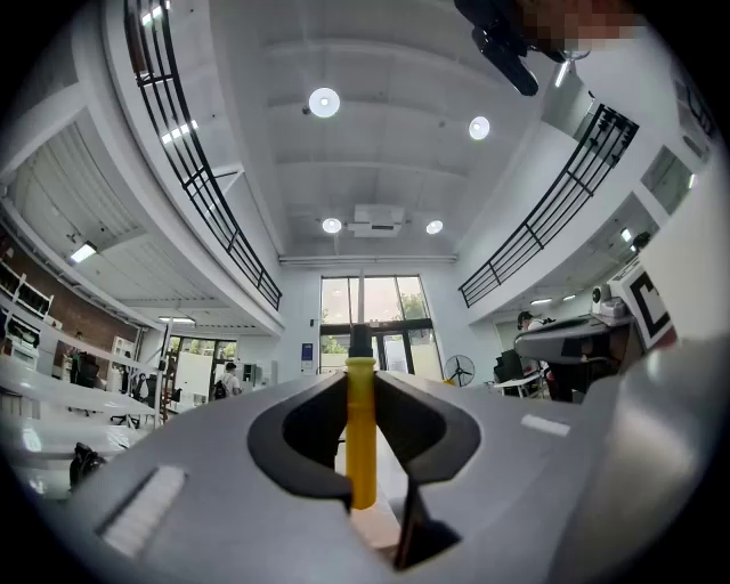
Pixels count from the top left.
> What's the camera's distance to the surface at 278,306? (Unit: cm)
It's 501.0 cm away.
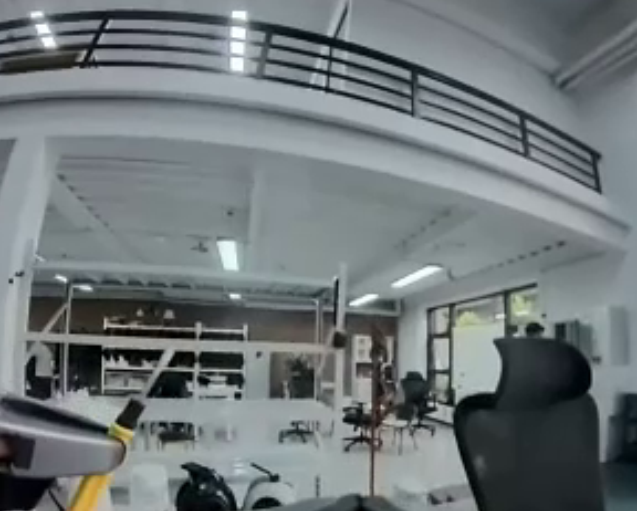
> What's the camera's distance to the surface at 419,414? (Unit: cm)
It's 489.5 cm away.
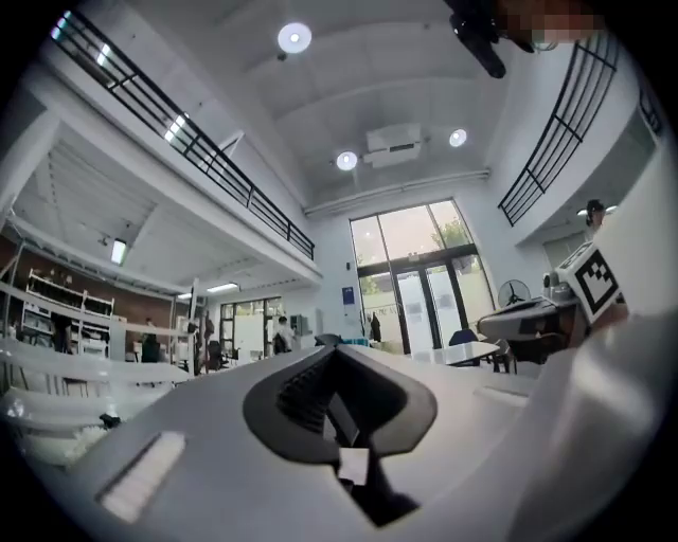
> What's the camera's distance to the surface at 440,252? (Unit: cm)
It's 408.0 cm away.
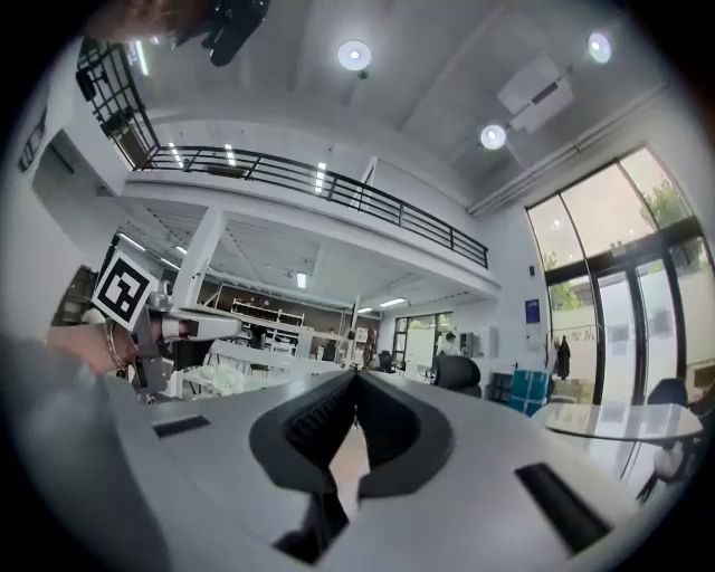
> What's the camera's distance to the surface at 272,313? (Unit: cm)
It's 670.2 cm away.
